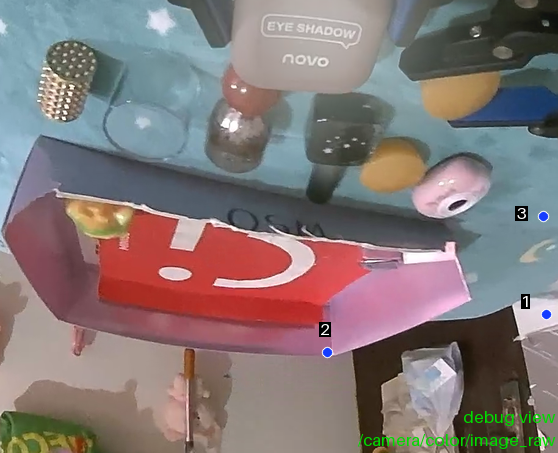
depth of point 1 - 0.690 meters.
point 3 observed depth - 0.300 meters.
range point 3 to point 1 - 0.569 meters.
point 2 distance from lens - 0.434 meters.
